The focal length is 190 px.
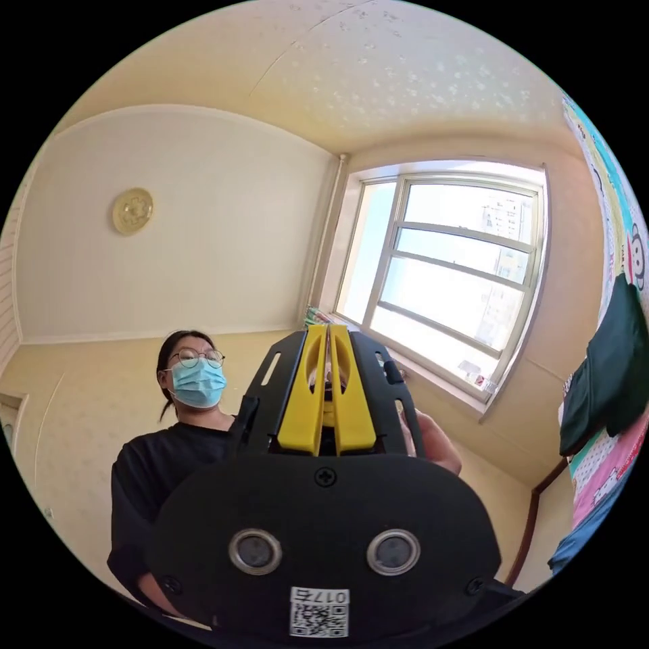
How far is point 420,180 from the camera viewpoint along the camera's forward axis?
1.42m

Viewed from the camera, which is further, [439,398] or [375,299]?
[375,299]

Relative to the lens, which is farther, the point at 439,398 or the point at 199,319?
the point at 199,319

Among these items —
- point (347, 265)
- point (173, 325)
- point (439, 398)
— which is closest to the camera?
point (439, 398)

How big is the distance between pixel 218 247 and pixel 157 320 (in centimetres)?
109.3

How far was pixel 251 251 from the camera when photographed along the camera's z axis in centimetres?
196.5

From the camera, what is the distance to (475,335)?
49.26 inches

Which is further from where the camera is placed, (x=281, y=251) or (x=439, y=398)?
(x=281, y=251)

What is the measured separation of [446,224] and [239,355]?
8.037 feet

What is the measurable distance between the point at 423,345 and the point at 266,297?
6.275 feet

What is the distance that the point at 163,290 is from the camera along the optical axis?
61.58 inches

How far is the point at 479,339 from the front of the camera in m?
1.22

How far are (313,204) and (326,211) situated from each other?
20.3cm

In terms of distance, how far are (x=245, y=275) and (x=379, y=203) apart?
1828 mm

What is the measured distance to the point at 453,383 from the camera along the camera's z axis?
134.2 cm

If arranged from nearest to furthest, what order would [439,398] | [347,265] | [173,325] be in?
[439,398] < [173,325] < [347,265]

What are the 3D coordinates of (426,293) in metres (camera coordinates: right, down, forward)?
(0.950, -0.347, 1.596)

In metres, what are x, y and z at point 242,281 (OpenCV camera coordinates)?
(-0.988, -0.573, 2.052)

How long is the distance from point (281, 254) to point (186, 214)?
1.21m

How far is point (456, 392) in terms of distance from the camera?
1.24 meters

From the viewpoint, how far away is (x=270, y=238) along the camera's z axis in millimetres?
2025

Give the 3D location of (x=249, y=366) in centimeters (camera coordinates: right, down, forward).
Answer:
(-75.5, 36.3, 173.7)

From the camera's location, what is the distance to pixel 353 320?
233.3 cm
